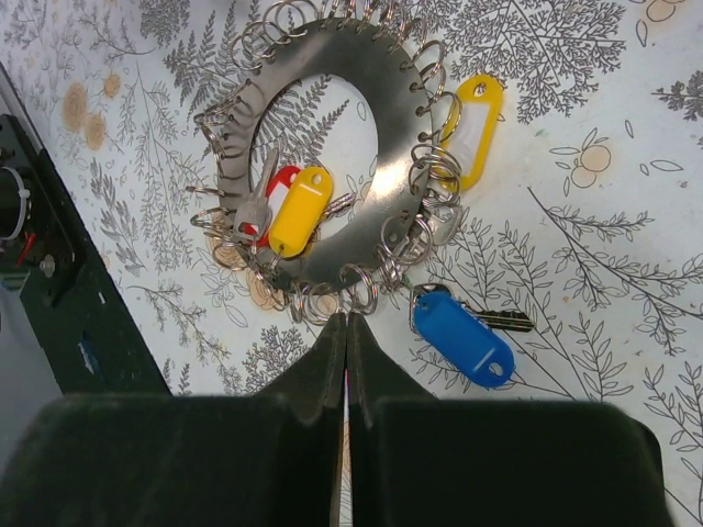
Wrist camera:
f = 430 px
Looking at this photo, what's the depth of point 85,455?
A) 3 cm
B) 2 cm
A
how far away is point 90,183 from the camera in this shot
A) 50 cm
B) 16 cm
C) 34 cm
D) 23 cm
C
Which sits further from the lens, point 275,231 or point 38,77?
A) point 275,231
B) point 38,77
B
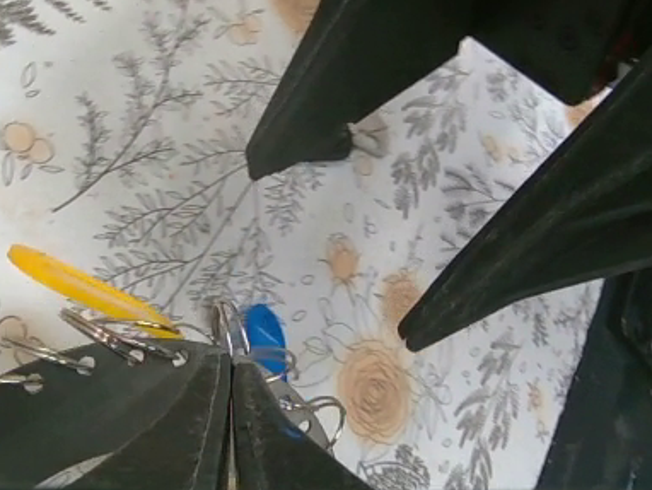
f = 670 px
Looking at this photo, what's the depth of point 110,101?
A) 35 cm
B) 14 cm
C) 22 cm
C
how far away is point 360,106 from the camera in this shot
A) 9 cm
B) 38 cm
C) 19 cm
D) 78 cm
C
Which sits further from the lens, point 594,5 or point 163,14?
A) point 163,14
B) point 594,5
A
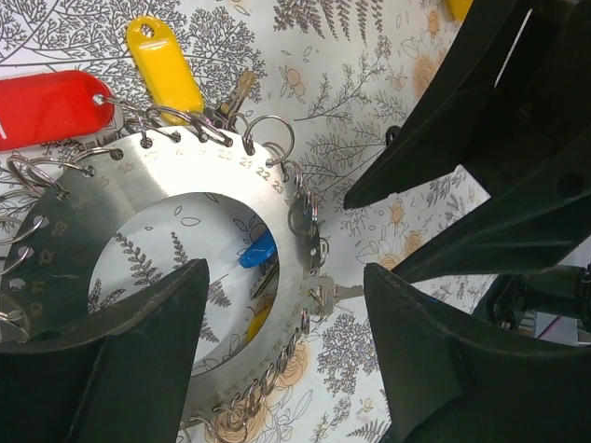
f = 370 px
Looking at this photo, what's the depth of point 186,236?
A) 4 cm
B) 8 cm
C) 17 cm
D) 2 cm
C
how far away is point 256,275 from the camera in this shot
A) 20 cm
B) 42 cm
A
Which sits further from the lens, point 559,248 or point 517,218?
A) point 559,248
B) point 517,218
A
